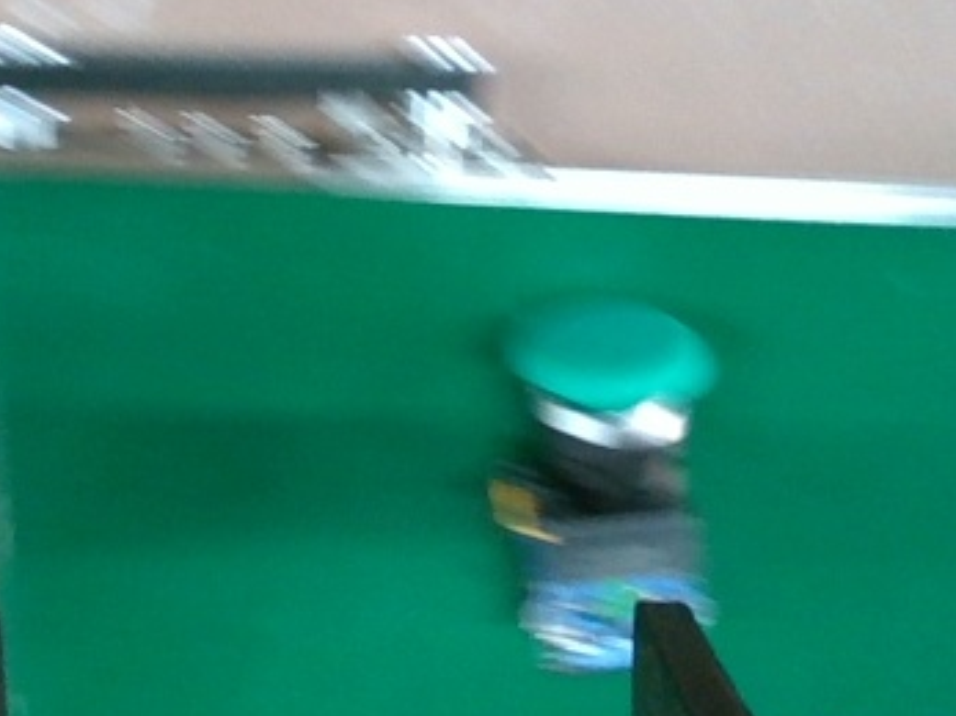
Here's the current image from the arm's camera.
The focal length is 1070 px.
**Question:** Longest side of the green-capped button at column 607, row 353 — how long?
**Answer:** 4.7 centimetres

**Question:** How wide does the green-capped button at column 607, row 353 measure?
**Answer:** 2.5 centimetres

